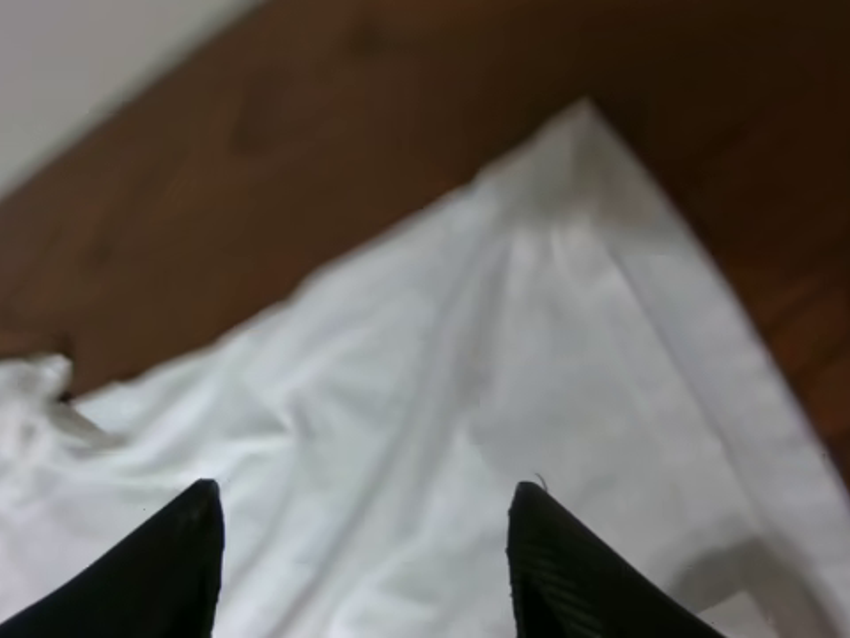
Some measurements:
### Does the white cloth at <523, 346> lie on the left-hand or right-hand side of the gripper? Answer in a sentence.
In this image, the white cloth at <523, 346> sits on the gripper's right.

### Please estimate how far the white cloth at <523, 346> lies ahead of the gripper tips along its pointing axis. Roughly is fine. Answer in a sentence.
Along the tool axis, the white cloth at <523, 346> sits beyond the tool tip by 15 cm.

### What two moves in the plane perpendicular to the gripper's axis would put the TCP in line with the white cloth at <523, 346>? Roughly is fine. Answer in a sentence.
In the gripper's frame, pointing the fingers straight at the white cloth at <523, 346> calls for a shift of 7 cm right and 5 cm down.

